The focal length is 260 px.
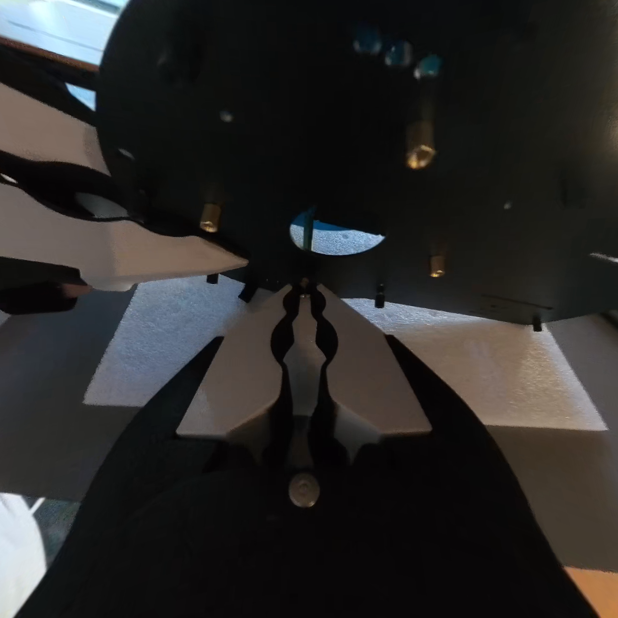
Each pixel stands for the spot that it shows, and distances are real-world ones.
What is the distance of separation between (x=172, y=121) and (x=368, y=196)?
59mm

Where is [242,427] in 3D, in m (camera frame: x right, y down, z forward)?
(-0.017, 0.030, 0.065)

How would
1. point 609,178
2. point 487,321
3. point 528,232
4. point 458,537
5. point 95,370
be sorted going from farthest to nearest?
1. point 487,321
2. point 95,370
3. point 528,232
4. point 609,178
5. point 458,537

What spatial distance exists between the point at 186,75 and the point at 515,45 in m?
0.06

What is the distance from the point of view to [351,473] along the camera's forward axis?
5.2 centimetres

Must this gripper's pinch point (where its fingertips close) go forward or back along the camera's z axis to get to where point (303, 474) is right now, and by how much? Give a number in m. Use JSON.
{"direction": "back", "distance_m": 0.101}

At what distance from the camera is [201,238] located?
4.39 inches

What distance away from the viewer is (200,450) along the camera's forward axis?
61mm

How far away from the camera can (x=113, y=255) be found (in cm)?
9.6

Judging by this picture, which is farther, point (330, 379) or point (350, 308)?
point (350, 308)

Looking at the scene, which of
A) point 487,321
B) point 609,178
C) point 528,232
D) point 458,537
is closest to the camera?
point 458,537

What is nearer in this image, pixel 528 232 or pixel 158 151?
pixel 158 151

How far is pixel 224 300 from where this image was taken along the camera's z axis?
0.16m

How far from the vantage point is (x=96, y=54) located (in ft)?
3.95

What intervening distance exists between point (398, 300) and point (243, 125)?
14.6cm

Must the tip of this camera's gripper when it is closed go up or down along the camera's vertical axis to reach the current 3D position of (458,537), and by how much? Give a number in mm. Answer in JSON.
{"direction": "down", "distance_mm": 52}

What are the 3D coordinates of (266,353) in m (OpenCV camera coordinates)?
(-0.014, 0.015, 0.088)

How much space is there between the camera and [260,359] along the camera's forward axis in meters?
0.09

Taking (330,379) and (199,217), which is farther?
(199,217)

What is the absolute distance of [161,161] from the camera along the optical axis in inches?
3.00

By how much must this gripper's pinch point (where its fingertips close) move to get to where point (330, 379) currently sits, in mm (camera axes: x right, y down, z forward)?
(8, 35, -75)

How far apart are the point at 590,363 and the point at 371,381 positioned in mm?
251

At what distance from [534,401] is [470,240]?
0.469 ft

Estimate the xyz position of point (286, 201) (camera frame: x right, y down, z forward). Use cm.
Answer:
(-0.8, -3.8, 9.1)

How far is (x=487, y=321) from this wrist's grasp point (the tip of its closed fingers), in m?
0.16

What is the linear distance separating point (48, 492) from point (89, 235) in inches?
3.90

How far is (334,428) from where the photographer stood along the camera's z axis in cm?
7.3
